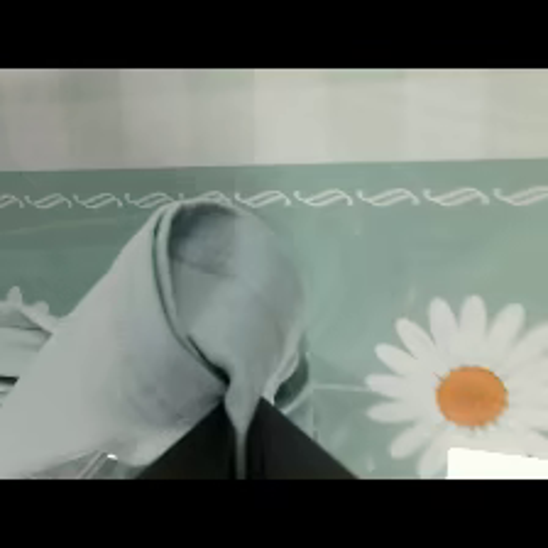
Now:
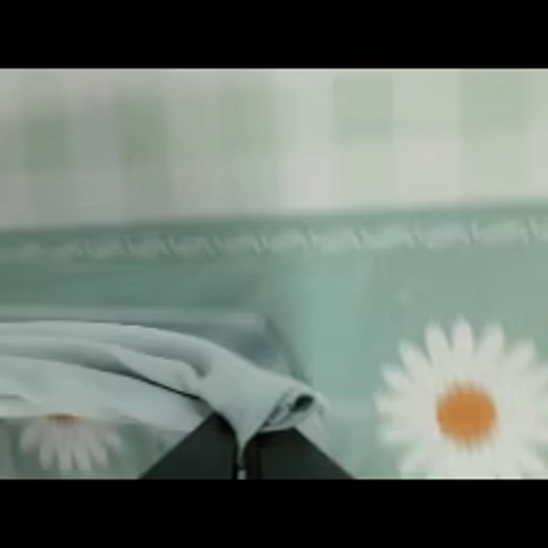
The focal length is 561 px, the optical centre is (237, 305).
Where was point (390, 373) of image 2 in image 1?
[384, 350]
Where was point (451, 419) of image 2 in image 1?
[452, 402]
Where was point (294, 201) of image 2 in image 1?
[273, 145]
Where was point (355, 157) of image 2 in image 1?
[349, 89]
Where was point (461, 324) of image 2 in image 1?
[470, 296]
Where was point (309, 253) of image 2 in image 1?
[291, 209]
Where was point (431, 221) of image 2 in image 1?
[441, 171]
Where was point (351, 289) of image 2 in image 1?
[340, 254]
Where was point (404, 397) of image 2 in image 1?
[400, 377]
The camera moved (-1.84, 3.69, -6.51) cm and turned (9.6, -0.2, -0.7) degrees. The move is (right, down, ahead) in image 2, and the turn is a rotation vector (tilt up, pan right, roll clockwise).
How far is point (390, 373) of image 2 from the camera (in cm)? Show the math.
Same point in image 1: (384, 350)
Lens distortion: small
With the camera's turn undone = (384, 350) rotated by (-9.6, 0.2, 0.7) degrees = (389, 449)
Disparity in y = 449 − 373 = 76 px
Pixels from centre = 449 − 305 = 144 px
Depth = (focal length × move down − pixels from centre × move ahead) / disparity = (561 × 3.69 − 144 × (-6.51)) / 76 = (2070.09 − (-937.44)) / 76 = 3007.53 / 76 = 39.6 cm
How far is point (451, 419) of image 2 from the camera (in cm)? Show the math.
Same point in image 1: (452, 402)
Lens distortion: small
With the camera's turn undone = (452, 402) rotated by (-9.6, 0.2, 0.7) degrees = (462, 506)
Disparity in y = 506 − 419 = 87 px
Pixels from centre = 506 − 305 = 201 px
Depth = (focal length × move down − pixels from centre × move ahead) / disparity = (561 × 3.69 − 201 × (-6.51)) / 87 = (2070.09 − (-1308.51)) / 87 = 3378.6 / 87 = 38.8 cm
